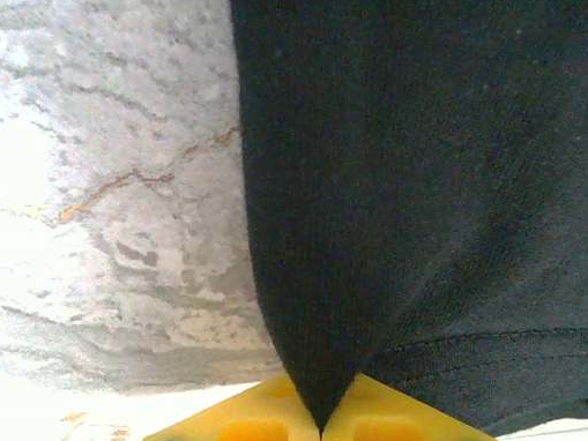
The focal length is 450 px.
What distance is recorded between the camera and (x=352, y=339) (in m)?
0.083

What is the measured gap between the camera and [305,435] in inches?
2.52

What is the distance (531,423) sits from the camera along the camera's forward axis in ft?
0.429

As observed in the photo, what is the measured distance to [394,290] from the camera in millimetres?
84

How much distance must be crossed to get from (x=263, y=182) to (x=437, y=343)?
0.058m

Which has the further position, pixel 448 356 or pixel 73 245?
pixel 448 356

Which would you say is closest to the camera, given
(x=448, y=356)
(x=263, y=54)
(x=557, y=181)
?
(x=263, y=54)

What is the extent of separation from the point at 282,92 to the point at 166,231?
0.030 meters

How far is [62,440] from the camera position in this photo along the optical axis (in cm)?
9.8

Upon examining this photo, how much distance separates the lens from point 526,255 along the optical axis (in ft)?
0.293

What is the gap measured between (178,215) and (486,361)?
0.261ft

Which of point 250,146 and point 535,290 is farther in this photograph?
point 535,290

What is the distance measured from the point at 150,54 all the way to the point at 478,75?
0.050 metres

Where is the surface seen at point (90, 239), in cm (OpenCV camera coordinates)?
(-3.3, 0.3, 7.4)

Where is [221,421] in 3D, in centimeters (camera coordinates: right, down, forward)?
(-1.1, 3.1, 6.9)

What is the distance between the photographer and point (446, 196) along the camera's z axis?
0.081 m

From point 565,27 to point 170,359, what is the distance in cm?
9.2

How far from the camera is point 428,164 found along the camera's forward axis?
7.7 cm

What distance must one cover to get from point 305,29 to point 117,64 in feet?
0.084

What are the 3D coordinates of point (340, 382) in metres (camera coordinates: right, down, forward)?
(0.008, 0.028, 0.079)

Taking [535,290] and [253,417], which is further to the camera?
[535,290]

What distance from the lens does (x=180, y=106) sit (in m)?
0.066

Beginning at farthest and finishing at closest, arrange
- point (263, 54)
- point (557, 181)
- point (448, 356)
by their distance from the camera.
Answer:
point (448, 356)
point (557, 181)
point (263, 54)
